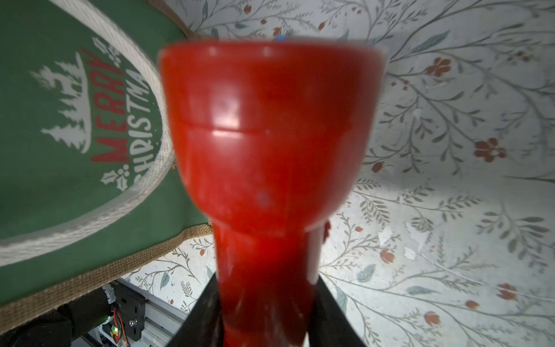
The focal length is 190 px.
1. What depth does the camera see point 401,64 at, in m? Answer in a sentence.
The distance between the camera and point 401,64 comes out to 0.181 metres.
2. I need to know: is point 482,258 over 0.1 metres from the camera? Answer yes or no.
Yes.
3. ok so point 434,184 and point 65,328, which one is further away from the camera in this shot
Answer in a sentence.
Between point 434,184 and point 65,328, the object deeper in the scene is point 65,328.
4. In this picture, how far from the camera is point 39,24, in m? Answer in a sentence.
The depth of point 39,24 is 0.113 metres.
